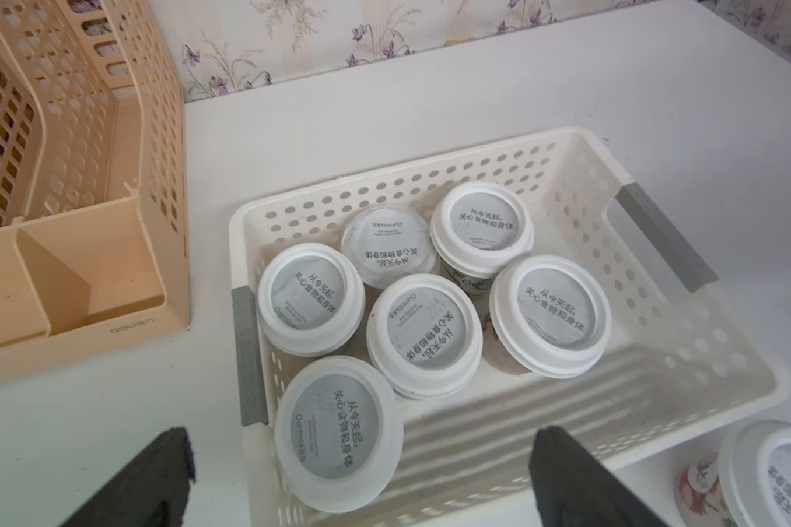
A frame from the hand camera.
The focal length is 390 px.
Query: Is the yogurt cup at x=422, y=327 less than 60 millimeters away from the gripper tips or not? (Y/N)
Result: N
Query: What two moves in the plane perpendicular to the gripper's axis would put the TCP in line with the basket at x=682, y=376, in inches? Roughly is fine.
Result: It's 9 inches right and 5 inches down.
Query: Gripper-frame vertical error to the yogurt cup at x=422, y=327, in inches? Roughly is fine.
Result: It's 3 inches down.
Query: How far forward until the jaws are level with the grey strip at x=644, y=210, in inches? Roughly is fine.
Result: About 7 inches along the axis.
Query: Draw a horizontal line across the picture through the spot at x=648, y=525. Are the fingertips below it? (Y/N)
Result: N.
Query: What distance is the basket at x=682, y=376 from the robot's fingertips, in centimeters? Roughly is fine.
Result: Approximately 28 centimeters.
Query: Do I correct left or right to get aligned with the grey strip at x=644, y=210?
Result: Right, no doubt.
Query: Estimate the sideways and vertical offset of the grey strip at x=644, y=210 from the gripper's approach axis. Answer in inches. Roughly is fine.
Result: Go 8 inches right and 1 inch down.
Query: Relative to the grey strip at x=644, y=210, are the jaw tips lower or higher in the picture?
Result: In the picture, the jaw tips appear lower than the grey strip at x=644, y=210.
